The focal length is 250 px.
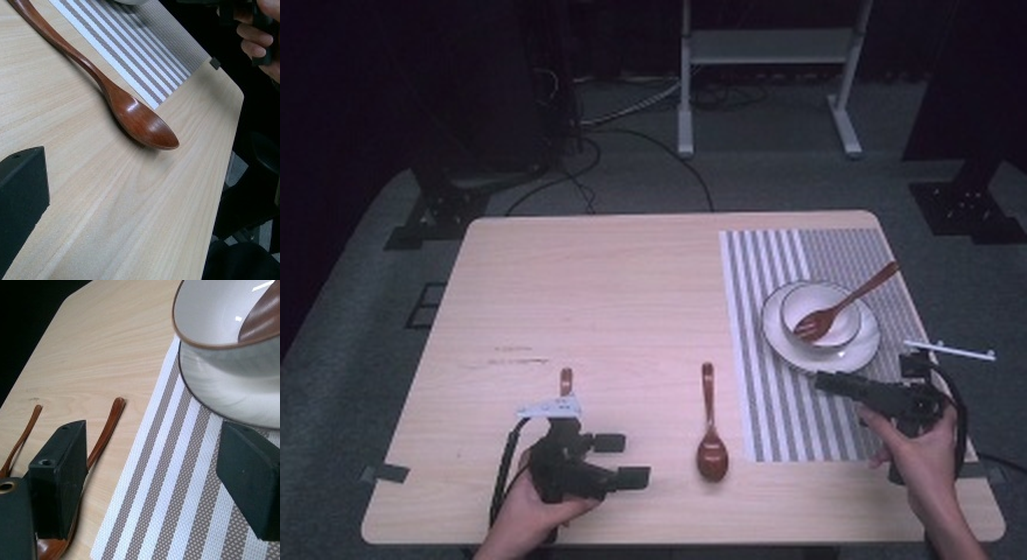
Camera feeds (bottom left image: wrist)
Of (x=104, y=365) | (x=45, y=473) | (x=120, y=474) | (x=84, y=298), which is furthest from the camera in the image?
(x=84, y=298)

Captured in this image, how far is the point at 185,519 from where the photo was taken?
17.2cm

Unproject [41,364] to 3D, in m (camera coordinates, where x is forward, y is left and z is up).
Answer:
(0.551, 0.219, 0.123)

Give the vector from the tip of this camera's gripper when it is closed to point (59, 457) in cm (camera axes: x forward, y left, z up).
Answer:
(-4.0, 2.7, -0.5)

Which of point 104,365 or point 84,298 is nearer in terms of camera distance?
point 104,365

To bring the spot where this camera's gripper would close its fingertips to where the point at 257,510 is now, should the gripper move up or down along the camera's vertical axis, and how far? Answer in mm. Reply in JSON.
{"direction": "down", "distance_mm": 21}

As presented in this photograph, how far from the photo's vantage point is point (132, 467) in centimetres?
22.7

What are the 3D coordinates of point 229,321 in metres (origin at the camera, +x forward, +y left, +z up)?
(0.176, -0.061, 0.068)

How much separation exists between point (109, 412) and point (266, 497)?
0.23m

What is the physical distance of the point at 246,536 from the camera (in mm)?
145

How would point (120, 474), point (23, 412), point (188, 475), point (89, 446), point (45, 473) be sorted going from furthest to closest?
point (23, 412) > point (89, 446) > point (120, 474) > point (188, 475) > point (45, 473)

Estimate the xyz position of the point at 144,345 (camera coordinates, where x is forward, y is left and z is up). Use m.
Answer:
(0.312, -0.004, 0.091)

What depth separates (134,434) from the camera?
0.25m

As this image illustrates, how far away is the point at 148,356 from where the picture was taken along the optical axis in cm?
29.5

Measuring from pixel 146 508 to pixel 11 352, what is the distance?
1188 millimetres

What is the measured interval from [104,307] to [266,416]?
1.319 ft

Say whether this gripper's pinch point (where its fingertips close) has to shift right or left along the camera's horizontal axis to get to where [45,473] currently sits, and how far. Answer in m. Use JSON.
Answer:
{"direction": "left", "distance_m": 0.029}

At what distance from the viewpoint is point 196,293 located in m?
0.17

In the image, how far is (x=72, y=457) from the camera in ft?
0.27

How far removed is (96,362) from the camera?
376 millimetres

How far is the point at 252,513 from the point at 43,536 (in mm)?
64

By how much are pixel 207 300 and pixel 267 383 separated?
7.0cm

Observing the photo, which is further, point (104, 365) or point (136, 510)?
point (104, 365)

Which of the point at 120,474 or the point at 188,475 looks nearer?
the point at 188,475

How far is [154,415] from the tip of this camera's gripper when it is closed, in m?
0.13

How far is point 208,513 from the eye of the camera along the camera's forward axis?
165 mm

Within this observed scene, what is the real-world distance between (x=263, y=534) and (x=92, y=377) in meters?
0.32
